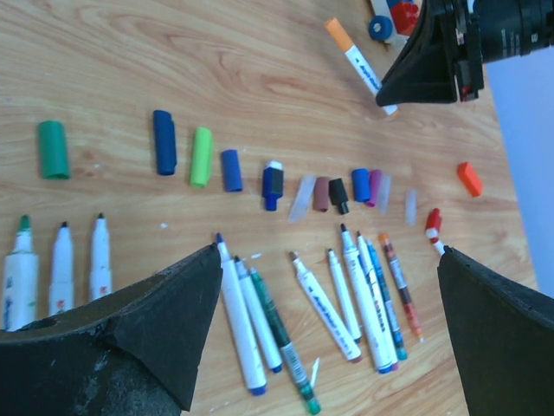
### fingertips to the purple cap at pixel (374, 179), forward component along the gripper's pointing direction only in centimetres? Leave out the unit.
18.9

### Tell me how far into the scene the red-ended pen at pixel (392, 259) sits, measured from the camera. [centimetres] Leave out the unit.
38.4

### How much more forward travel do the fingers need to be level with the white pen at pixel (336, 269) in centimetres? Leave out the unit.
8.6

